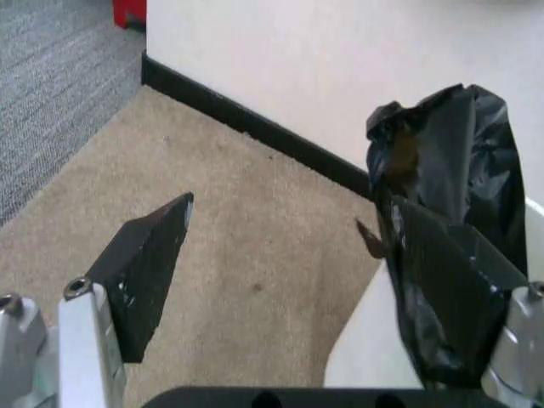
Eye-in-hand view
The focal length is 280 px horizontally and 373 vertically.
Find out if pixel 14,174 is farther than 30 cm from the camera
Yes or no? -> yes
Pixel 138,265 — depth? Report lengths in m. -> ~0.086 m
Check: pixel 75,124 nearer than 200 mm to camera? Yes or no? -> no
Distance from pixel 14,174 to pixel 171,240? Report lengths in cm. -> ~49.7 cm
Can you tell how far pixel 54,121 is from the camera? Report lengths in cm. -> ~52.2 cm
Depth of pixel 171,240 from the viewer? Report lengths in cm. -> ~10.8 cm
